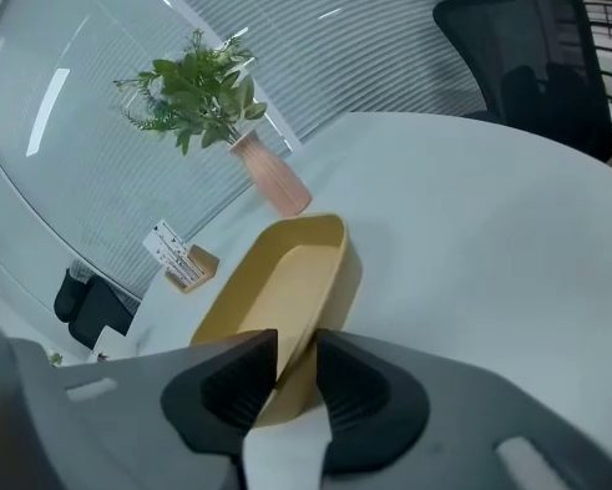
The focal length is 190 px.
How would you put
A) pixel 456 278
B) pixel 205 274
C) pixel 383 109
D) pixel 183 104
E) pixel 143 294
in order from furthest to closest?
pixel 143 294 → pixel 383 109 → pixel 205 274 → pixel 183 104 → pixel 456 278

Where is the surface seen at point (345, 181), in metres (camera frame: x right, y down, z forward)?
(0.056, -0.089, 0.253)

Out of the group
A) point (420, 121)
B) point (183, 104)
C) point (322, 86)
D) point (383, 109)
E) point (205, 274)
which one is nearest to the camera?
point (183, 104)

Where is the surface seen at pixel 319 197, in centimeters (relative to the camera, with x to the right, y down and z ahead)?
(2.0, -6.9, 26.8)

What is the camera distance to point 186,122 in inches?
8.27

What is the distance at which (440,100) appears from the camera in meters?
0.53

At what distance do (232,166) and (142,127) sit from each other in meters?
0.38

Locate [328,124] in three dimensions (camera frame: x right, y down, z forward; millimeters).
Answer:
(75, -384, 534)

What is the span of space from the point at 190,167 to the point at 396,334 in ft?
2.21

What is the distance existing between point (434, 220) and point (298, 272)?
0.426ft

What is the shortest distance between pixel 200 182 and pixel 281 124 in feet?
1.07

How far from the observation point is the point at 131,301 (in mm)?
774

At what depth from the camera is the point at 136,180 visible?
49.4 centimetres

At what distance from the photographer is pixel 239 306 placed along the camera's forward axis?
18.0cm

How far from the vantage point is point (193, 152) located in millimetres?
500

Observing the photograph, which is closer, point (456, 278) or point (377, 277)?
point (456, 278)

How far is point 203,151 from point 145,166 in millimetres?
220

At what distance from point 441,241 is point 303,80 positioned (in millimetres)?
591

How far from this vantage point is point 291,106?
48.6cm

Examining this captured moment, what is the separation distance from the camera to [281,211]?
274mm

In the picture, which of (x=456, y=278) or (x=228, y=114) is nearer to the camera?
(x=456, y=278)

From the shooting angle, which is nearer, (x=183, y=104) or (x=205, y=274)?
(x=183, y=104)

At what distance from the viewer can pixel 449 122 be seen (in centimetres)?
19.5
